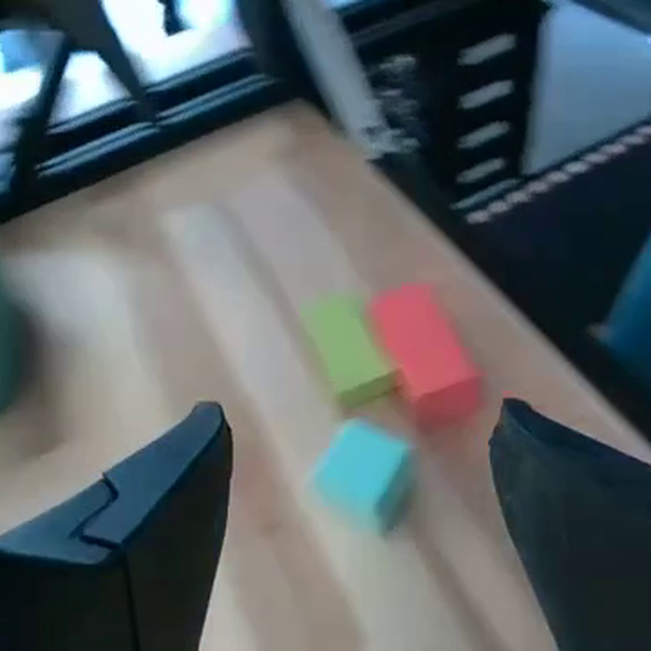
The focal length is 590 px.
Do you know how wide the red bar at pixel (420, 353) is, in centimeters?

3.3 cm

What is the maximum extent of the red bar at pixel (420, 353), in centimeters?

7.2 cm

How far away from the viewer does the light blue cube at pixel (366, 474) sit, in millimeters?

233 mm

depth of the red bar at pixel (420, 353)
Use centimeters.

26.2 cm

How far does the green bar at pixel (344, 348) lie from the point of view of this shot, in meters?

0.290 m

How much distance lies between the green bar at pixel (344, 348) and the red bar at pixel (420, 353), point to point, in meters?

0.043 m

